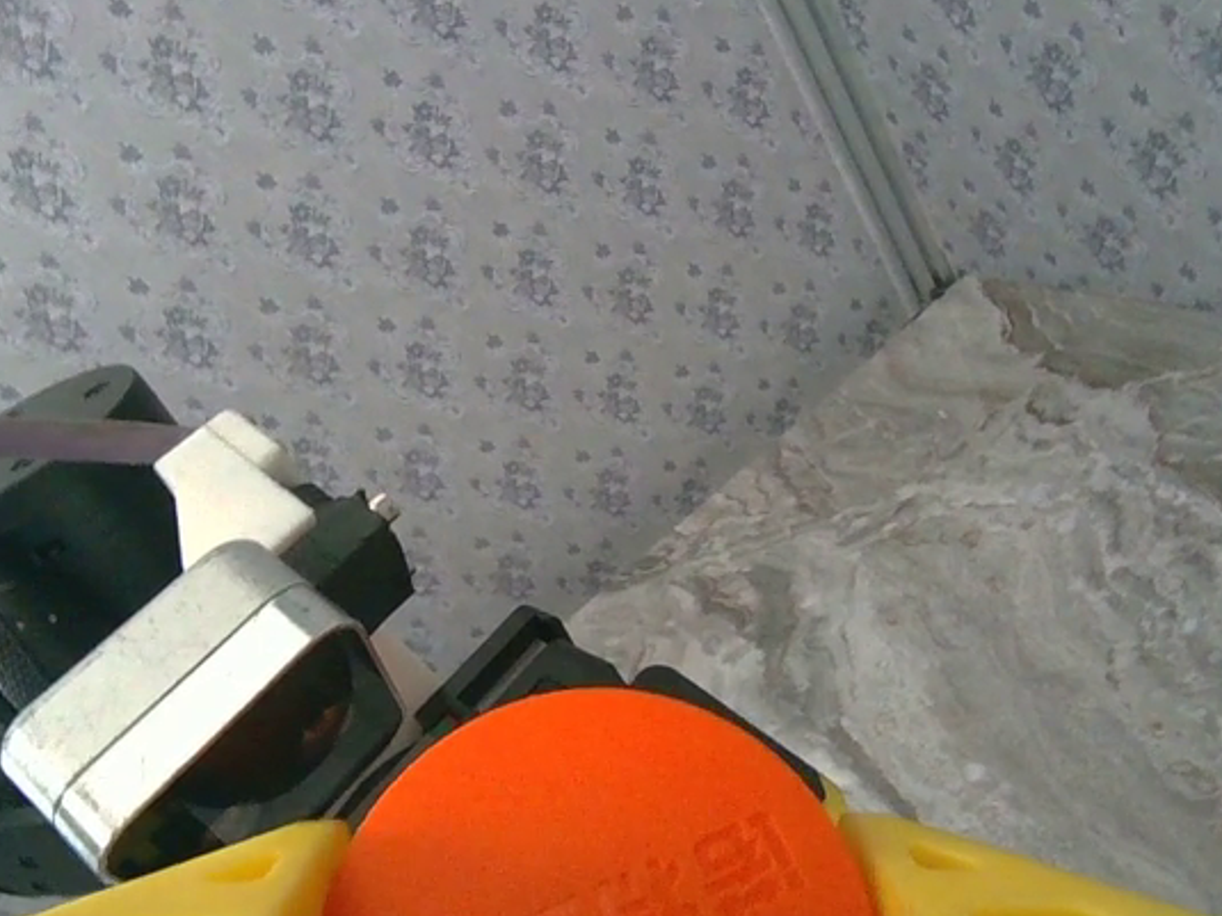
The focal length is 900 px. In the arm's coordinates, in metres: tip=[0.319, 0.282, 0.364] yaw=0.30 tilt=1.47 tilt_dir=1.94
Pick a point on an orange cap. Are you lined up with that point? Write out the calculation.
Orange cap: at (597, 885)
Where the gripper would land if lowered straight down: (593, 864)
Error right in the image ≈ 0.007 m
Error up in the image ≈ -0.013 m
Image right, in the arm's axes = (cos(yaw), sin(yaw)) = (cos(0.30), sin(0.30)) = (0.955, 0.296)
Image up, in the arm's axes = (-sin(yaw), cos(yaw)) = (-0.296, 0.955)
Move = error right * image right + error up * image up = 0.007 * (0.955, 0.296) + (-0.013) * (-0.296, 0.955) = (0.011, -0.010) m
Goal = tip + move = (0.319, 0.282) + (0.011, -0.010) = (0.330, 0.272) m
Distance to move = sqrt(0.011^2 + (-0.010)^2) = 0.015 m
Lined up (within 0.02 m)? 0.015 < 0.02, so yes
